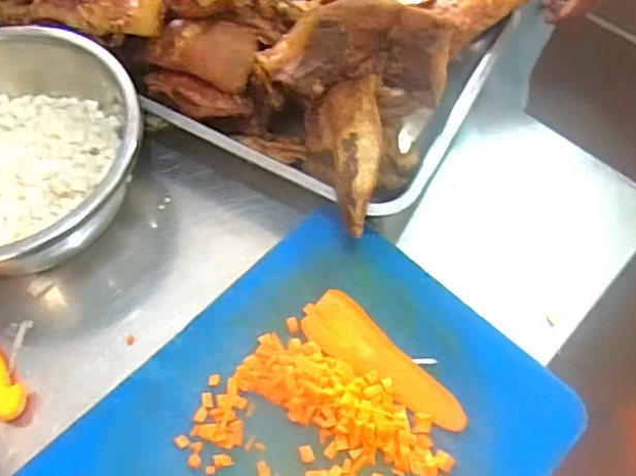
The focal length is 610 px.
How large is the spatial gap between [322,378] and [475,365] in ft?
0.424

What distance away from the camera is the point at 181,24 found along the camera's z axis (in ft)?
1.910

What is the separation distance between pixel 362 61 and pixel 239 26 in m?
0.129

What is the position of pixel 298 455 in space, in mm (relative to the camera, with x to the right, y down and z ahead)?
(-16, 174, 489)

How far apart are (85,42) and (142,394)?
12.91 inches

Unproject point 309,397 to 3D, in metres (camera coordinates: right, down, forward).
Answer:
(-0.007, 0.129, 0.495)

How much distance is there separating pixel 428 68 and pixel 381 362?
0.270 metres

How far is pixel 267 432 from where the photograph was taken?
0.499 m

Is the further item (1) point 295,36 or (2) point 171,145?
(2) point 171,145

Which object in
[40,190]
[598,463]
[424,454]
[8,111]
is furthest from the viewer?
[598,463]

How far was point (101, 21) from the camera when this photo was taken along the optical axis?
1.950 ft

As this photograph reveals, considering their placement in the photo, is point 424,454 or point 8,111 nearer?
point 424,454

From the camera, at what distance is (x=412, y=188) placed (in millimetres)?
567

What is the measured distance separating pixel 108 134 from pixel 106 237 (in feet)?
0.341

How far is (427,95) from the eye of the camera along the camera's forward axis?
58.7 cm

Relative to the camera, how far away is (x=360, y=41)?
54.3 cm

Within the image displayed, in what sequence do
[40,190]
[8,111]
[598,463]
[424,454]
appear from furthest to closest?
[598,463] > [8,111] > [40,190] > [424,454]

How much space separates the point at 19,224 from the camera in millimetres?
554

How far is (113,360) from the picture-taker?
0.544 m

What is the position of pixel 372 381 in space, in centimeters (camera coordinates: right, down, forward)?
(4.5, 11.9, 50.9)

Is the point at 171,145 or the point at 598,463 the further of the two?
the point at 598,463

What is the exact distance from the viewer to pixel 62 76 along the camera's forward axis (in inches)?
26.63

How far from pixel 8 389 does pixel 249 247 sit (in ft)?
0.786
